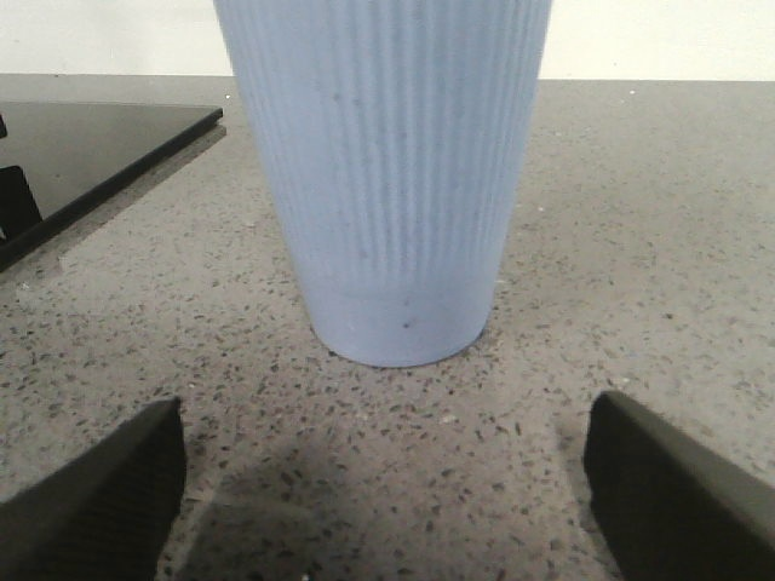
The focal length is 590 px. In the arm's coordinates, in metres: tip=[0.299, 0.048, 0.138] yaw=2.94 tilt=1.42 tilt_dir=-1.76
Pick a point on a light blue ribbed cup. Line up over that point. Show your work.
Light blue ribbed cup: pixel (389, 108)
Going straight down, the gripper lands at: (402, 513)
Gap right in the picture ≈ 0.004 m
Gap up in the picture ≈ 0.027 m
Picture right, in the arm's axes = (cos(yaw), sin(yaw)) = (cos(2.94), sin(2.94)) = (-0.980, 0.200)
Picture up, in the arm's axes = (-sin(yaw), cos(yaw)) = (-0.200, -0.980)
Move = gap right * picture right + gap up * picture up = 0.004 * (-0.980, 0.200) + 0.027 * (-0.200, -0.980) = (-0.009, -0.026) m
Target = tip + move = (0.299, 0.048) + (-0.009, -0.026) = (0.290, 0.022) m
Length of the move = sqrt((-0.009)^2 + (-0.026)^2) = 0.028 m
Lined up to begin with (within 0.02 m)? 0.028 >= 0.02, so no
